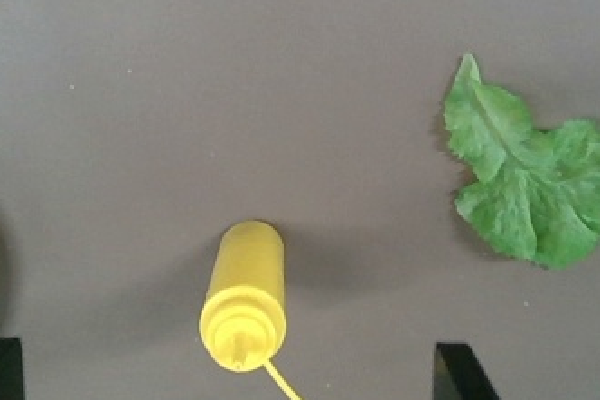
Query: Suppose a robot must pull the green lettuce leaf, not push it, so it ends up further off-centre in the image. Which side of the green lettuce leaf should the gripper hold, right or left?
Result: Right.
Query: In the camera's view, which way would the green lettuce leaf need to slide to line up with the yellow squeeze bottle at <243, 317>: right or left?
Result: Left.
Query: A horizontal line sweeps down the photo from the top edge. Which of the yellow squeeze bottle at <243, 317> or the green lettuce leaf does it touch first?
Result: The green lettuce leaf.
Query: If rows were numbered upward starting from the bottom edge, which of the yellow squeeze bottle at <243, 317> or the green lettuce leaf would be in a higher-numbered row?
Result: The green lettuce leaf.
